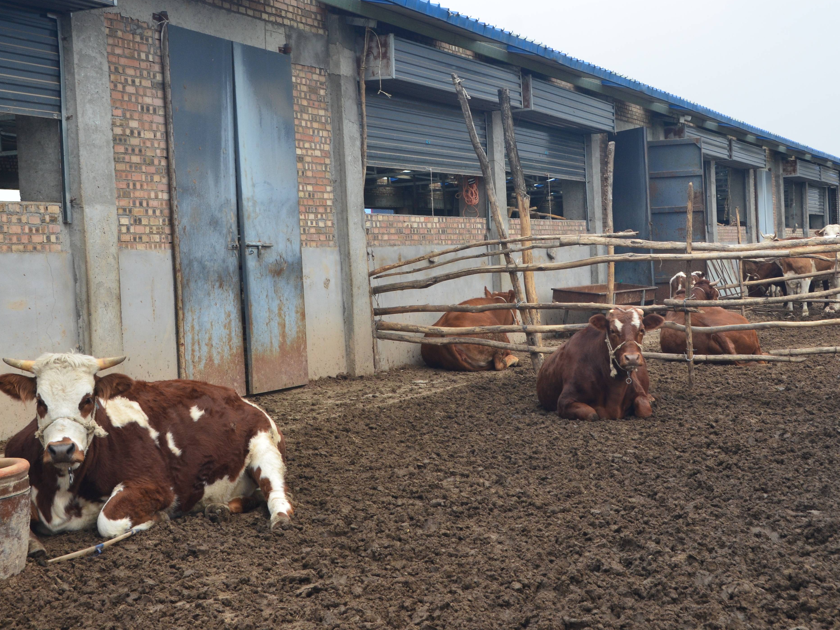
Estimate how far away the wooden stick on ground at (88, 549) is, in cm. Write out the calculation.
Endpoints: (46, 562), (137, 531)
Actual size ≈ 40.7 cm
Size in the image = √((137 - 46)² + (562 - 531)²) = 96 px
Focal length ≈ 790 px
Distance = focal length · actual size / size in the image = 790 · 40.7 / 96 = 334.9 cm
